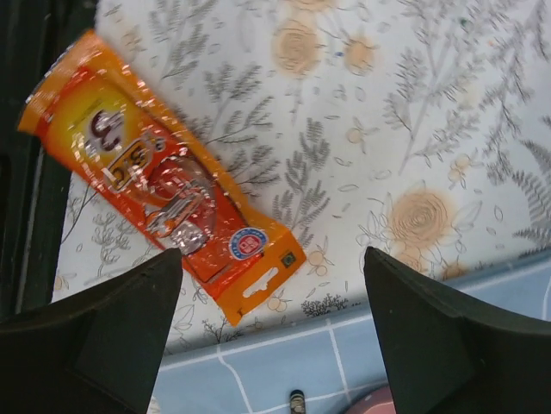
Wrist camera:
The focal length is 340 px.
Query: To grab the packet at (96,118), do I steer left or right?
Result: left
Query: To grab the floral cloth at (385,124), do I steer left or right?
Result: right
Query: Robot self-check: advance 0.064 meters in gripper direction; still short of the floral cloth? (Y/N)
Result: Y
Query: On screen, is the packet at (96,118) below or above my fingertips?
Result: above
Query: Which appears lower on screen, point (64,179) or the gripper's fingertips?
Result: the gripper's fingertips
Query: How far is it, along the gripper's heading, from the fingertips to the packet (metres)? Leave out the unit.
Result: 0.080
